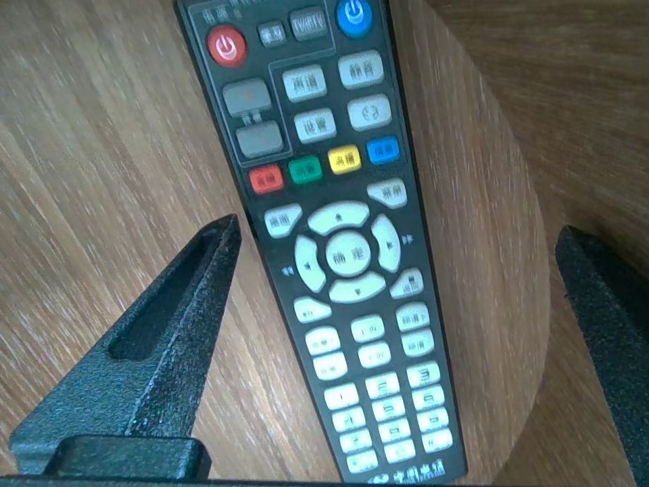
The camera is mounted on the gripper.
Now determine: pixel 15,244 or pixel 271,435, which is farther from the camera?
=> pixel 271,435
What distance is pixel 424,408 from the camera at?
=> 15.0 cm
please estimate depth for pixel 441,76
=> 13.0 cm
Could you estimate how far pixel 409,423 is from the camera?
=> 15.3 cm
From this vantage point, how far off is pixel 433,316?
=> 13.8 cm
How far away does pixel 186,211 sit from the point where this was shot?
=> 14.3 cm
